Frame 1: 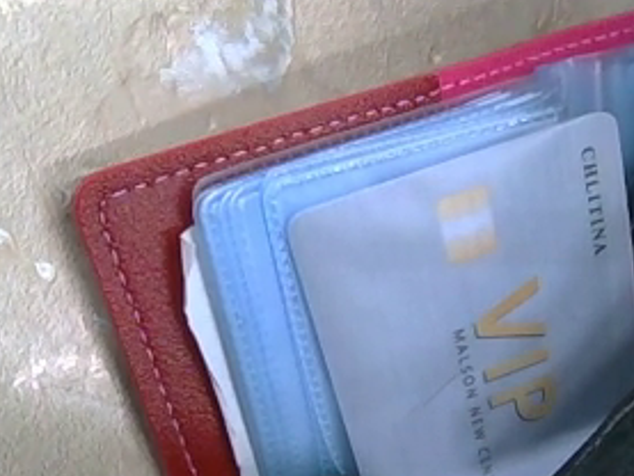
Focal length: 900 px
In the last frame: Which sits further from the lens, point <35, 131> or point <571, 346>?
point <571, 346>

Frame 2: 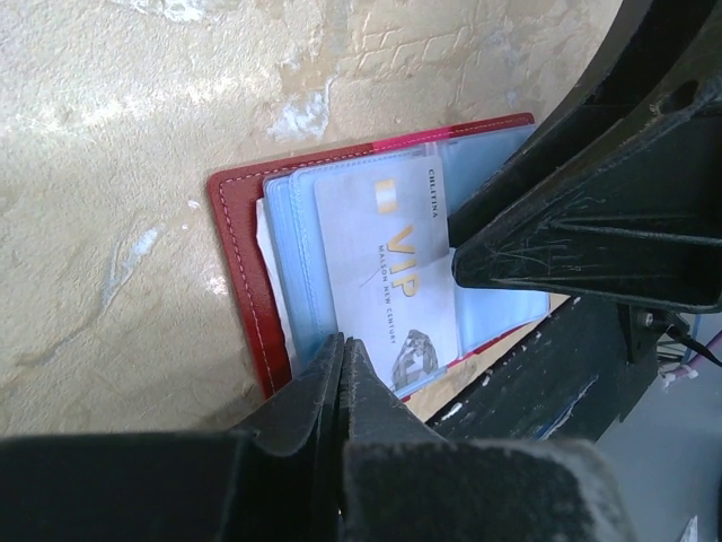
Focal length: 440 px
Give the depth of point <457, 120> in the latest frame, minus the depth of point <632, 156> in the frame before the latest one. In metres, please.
0.031 m

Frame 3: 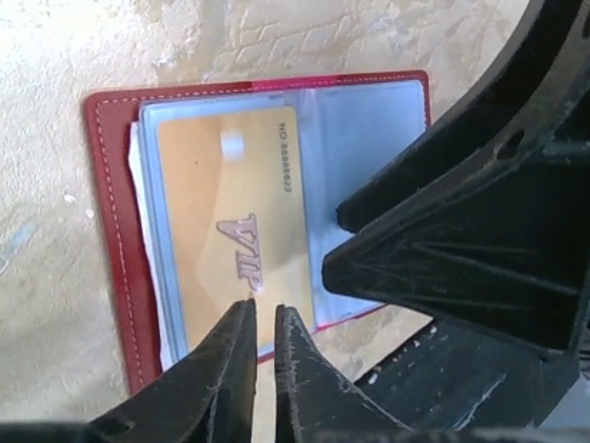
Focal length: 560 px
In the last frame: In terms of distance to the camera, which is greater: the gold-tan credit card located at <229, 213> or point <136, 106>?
the gold-tan credit card located at <229, 213>

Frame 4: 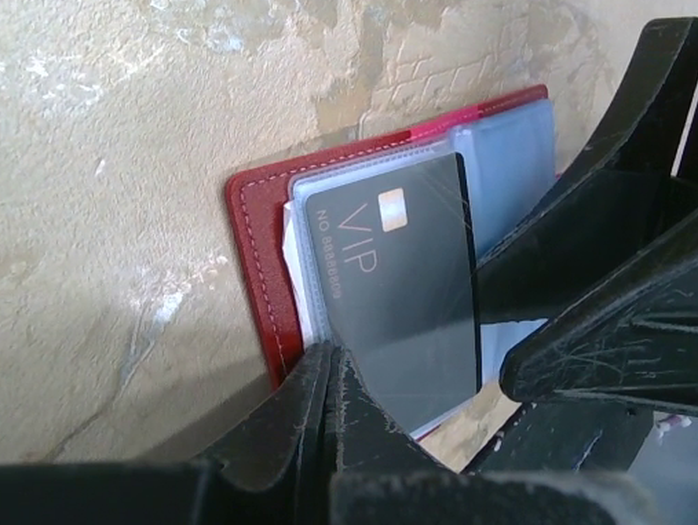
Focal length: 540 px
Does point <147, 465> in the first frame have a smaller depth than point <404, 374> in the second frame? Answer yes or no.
yes

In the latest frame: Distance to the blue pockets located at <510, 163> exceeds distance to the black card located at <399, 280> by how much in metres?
0.037 m

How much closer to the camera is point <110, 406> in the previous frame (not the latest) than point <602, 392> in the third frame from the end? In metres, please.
0.117 m

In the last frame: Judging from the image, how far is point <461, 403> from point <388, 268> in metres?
0.063 m

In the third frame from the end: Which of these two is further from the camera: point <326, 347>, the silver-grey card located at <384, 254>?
the silver-grey card located at <384, 254>

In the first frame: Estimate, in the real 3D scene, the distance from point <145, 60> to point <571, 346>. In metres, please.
0.080 m

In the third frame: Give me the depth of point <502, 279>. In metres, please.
0.167 m

